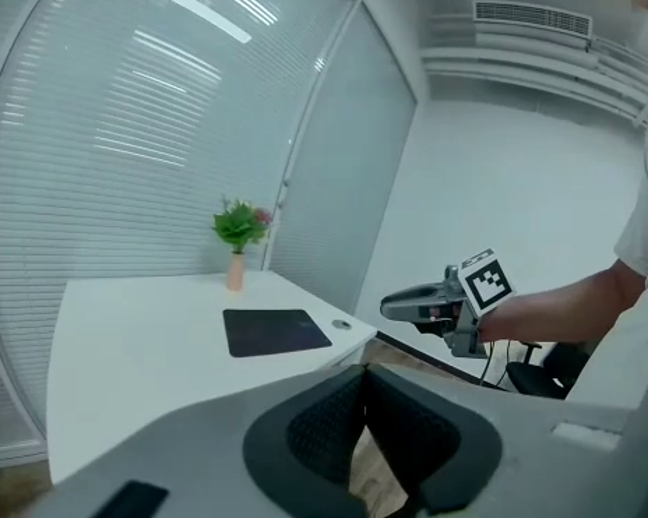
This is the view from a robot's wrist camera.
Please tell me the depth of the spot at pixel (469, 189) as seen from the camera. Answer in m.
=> approximately 1.55 m
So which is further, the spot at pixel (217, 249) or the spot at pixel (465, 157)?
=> the spot at pixel (465, 157)
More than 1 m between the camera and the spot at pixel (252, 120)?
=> no
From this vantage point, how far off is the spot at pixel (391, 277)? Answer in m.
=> approximately 1.93 m
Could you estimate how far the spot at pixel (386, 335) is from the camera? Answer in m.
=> approximately 2.03 m
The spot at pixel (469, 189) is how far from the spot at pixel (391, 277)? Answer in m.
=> approximately 1.11 m
